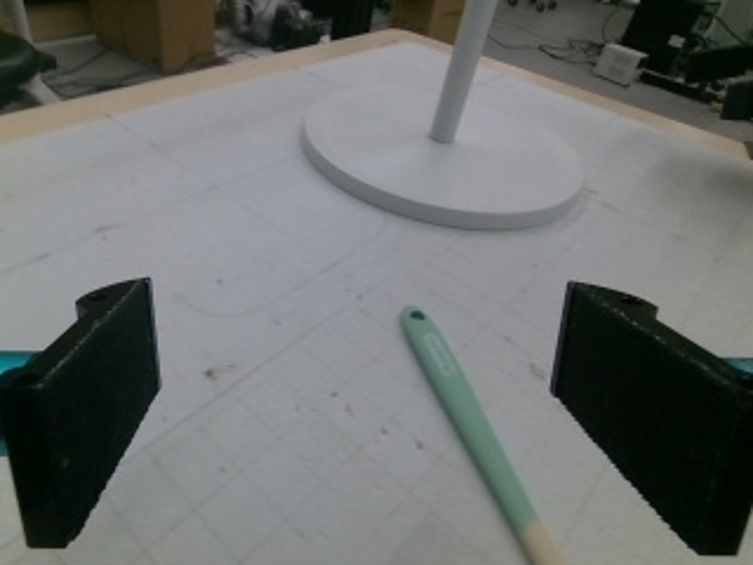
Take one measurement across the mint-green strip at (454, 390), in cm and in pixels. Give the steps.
True size ≈ 10.5 cm
Endpoints: (408, 307), (527, 523)
Apparent size = √((527 − 408)² + (523 − 307)²) = 247 px
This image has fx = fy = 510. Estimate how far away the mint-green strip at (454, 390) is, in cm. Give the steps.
Distance = focal length × true size ÷ apparent size = 510 × 10.5 ÷ 247 = 21.7 cm
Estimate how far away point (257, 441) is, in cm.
19.2
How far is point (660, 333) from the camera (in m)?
0.078
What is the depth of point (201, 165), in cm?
34.3
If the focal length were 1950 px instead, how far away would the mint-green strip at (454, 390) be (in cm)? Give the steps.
Distance = focal length × true size ÷ apparent size = 1950 × 10.5 ÷ 247 = 82.9 cm
